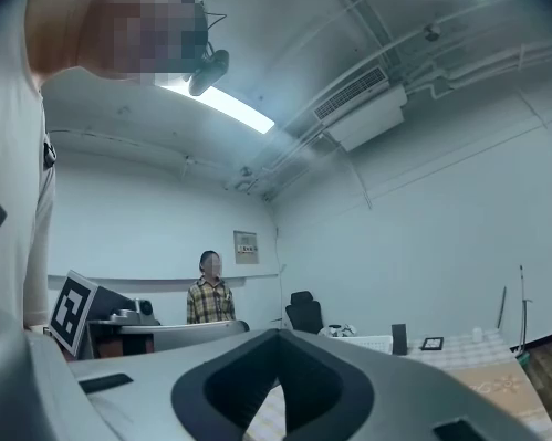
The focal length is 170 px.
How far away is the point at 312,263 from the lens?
7.961 feet

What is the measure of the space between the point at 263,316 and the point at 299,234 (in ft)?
4.79

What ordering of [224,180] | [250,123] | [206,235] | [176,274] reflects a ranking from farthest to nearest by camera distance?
[224,180] > [206,235] > [176,274] > [250,123]

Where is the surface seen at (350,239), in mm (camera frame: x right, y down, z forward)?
(962, 230, 2041)

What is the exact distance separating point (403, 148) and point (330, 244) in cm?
156.2

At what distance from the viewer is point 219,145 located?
216.9 cm

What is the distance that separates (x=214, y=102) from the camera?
4.177ft

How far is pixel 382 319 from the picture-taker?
4.941ft

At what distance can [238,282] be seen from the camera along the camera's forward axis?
2.37 m

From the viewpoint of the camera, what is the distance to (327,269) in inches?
86.88

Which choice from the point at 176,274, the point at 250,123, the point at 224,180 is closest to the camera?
the point at 250,123

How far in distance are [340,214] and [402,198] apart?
2.698ft

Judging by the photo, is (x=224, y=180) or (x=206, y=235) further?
(x=224, y=180)

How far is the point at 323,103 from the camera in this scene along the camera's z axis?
1.55 meters

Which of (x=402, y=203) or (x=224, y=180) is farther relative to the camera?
(x=224, y=180)

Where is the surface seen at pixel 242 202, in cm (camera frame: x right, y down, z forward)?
(-59.0, -32.1, 296.3)

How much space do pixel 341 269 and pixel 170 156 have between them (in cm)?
281.2

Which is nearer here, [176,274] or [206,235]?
[176,274]

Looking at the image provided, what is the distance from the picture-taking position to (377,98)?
134.2 cm

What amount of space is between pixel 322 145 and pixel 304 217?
114.6 cm

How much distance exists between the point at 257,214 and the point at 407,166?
2.41 meters

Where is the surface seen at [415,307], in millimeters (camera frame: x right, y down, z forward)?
(1467, 872, 1277)

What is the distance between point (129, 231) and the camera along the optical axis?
1.68m
